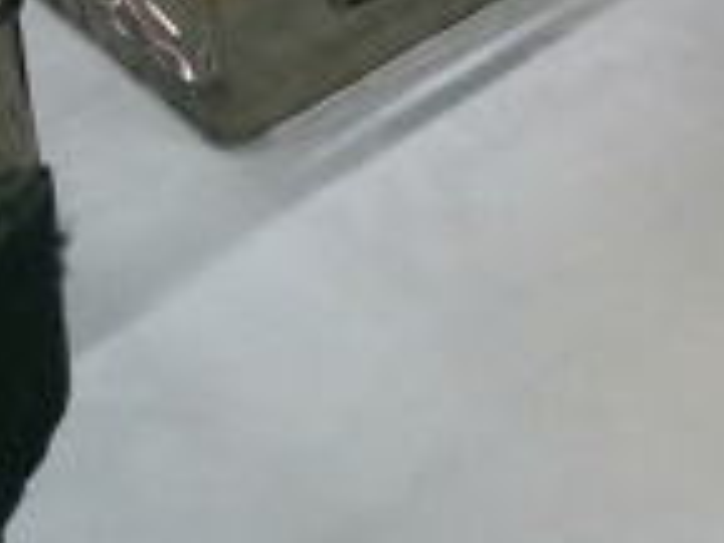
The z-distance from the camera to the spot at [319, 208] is 27.9 cm.
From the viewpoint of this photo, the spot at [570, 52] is 32.7 cm away.
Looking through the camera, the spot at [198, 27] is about 26.4 cm away.
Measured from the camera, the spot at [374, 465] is 23.3 cm away.
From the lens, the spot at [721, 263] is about 27.4 cm away.
